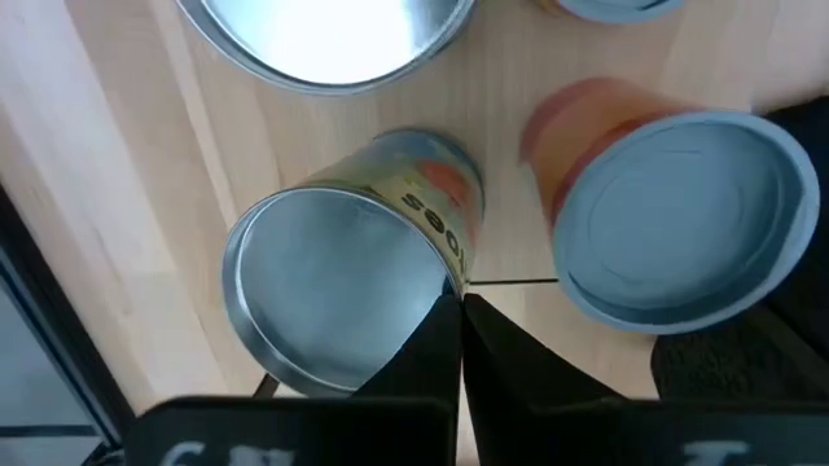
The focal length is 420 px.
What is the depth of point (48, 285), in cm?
30.4
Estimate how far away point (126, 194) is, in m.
0.269
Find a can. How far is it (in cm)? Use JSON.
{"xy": [678, 183], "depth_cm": 11.0}
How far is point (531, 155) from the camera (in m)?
0.184
